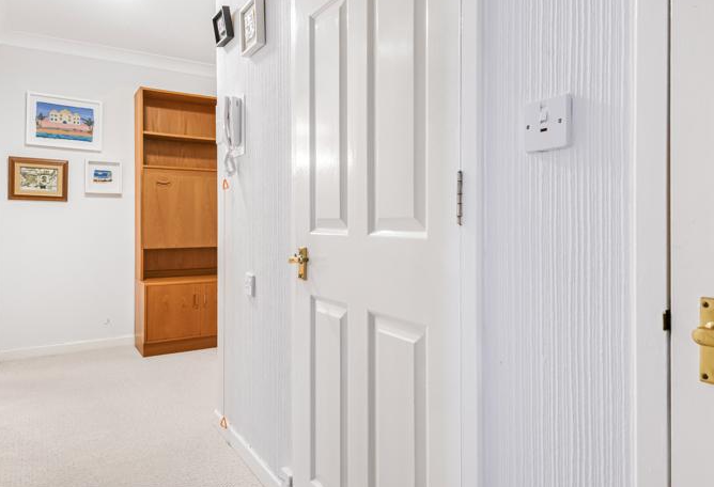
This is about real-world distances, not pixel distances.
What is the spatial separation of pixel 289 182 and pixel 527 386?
3.90 feet

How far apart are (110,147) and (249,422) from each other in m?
3.04

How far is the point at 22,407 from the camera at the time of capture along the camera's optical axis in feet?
9.43

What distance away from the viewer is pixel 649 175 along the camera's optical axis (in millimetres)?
751

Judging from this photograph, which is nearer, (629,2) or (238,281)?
(629,2)

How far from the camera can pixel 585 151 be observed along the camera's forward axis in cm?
84

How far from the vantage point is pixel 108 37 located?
12.8ft

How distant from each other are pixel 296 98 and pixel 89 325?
344cm

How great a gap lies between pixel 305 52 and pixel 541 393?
129cm

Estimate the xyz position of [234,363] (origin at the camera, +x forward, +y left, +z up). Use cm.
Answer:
(244, 62, -60)

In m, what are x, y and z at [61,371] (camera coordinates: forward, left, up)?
(3.58, 2.21, -0.95)

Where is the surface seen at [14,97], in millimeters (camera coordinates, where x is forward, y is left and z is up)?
(3742, 2741, 1169)

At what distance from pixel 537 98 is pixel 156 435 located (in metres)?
2.50

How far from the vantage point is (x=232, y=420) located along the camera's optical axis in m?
2.48

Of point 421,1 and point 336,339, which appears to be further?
point 336,339

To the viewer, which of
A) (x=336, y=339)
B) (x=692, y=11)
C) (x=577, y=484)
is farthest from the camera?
(x=336, y=339)

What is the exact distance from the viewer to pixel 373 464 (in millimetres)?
1403

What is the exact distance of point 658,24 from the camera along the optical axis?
2.39ft

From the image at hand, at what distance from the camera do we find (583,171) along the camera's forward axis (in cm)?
85

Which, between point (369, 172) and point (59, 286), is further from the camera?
point (59, 286)

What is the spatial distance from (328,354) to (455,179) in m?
0.77

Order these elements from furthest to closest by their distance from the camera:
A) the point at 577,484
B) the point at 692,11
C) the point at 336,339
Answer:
1. the point at 336,339
2. the point at 577,484
3. the point at 692,11

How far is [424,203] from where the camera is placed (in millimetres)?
1182
